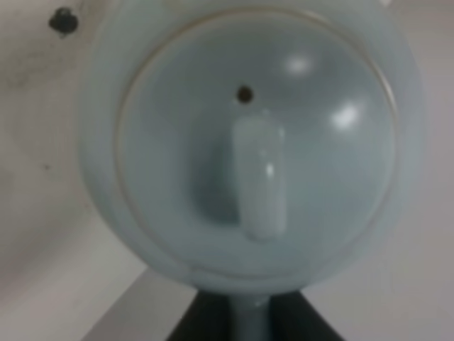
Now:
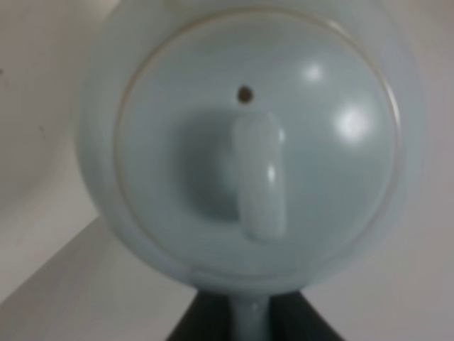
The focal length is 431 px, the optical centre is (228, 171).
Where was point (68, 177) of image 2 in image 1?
[114, 239]
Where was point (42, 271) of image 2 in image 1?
[98, 324]
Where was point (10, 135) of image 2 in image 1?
[60, 214]
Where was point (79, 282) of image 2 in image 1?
[132, 329]
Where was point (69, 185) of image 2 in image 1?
[115, 245]
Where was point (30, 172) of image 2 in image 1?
[80, 240]
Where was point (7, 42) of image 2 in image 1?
[51, 141]
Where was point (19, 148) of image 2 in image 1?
[69, 222]
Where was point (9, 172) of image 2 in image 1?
[62, 244]
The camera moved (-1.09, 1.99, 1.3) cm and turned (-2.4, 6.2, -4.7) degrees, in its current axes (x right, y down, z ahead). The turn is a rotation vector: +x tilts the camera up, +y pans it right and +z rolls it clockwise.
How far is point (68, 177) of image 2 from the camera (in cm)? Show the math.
Same point in image 1: (114, 239)
Lens distortion: small
With the camera's turn undone = (114, 239) rotated by (2.4, -6.2, 4.7) degrees = (59, 211)
Shift in y = 211 - 177 = 34 px
Pixels from centre = 211 - 171 = 40 px
Depth = (focal length * move down - pixels from centre * move ahead) / shift = (431 * 1.99 - 40 * 1.3) / 34 = (857.69 - 52) / 34 = 805.69 / 34 = 23.7 cm
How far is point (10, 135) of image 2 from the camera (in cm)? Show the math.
Same point in image 1: (60, 214)
Lens distortion: small
With the camera's turn undone = (60, 214) rotated by (2.4, -6.2, 4.7) degrees = (2, 181)
Shift in y = 181 - 135 = 46 px
Pixels from centre = 181 - 171 = 10 px
Depth = (focal length * move down - pixels from centre * move ahead) / shift = (431 * 1.99 - 10 * 1.3) / 46 = (857.69 - 13) / 46 = 844.69 / 46 = 18.4 cm
